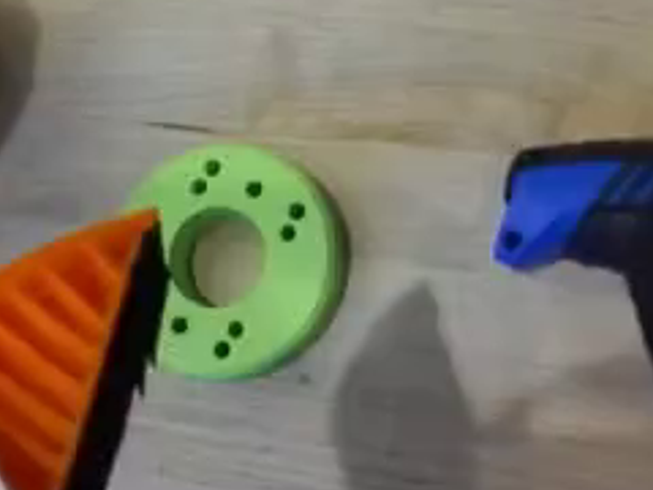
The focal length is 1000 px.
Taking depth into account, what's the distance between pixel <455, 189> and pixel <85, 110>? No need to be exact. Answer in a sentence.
The 3D distance between pixel <455, 189> and pixel <85, 110> comes to 6 inches.
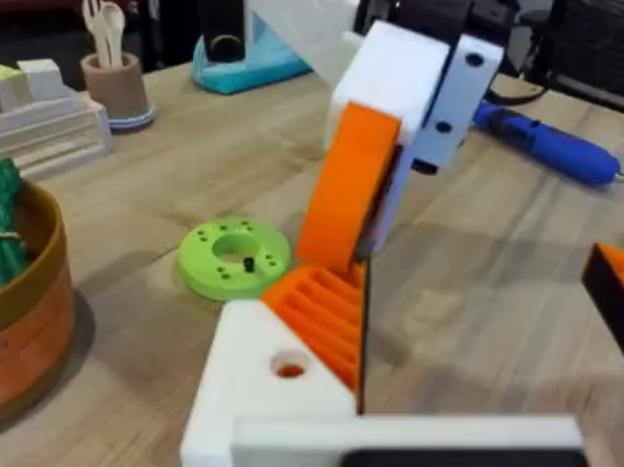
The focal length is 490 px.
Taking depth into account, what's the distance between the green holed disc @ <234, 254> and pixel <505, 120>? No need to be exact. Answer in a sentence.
The 3D distance between the green holed disc @ <234, 254> and pixel <505, 120> comes to 17 inches.
